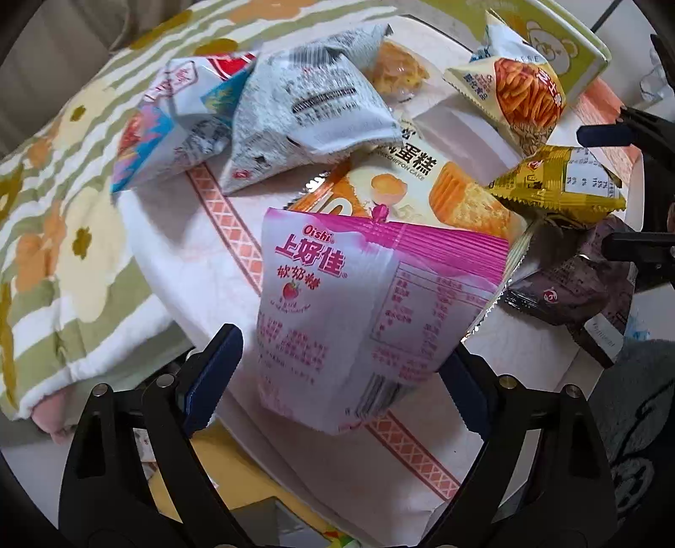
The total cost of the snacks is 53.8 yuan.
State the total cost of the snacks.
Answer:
The snacks cost 53.8 yuan in total.
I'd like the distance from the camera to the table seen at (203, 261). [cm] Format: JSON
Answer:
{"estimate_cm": 15.0}
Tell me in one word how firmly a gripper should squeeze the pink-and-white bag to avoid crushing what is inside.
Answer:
Gently
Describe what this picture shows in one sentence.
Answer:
A black gripper is positioned around a pink-and-white Oishi bag, with several other packaged snacks on a pale surface beside a striped floral fabric.
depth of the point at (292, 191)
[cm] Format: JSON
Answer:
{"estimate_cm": 16.1}
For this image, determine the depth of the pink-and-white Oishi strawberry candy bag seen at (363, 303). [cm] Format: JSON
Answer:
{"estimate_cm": 9.1}
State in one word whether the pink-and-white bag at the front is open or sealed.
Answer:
Sealed
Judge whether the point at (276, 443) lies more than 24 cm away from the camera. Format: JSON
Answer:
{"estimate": false}
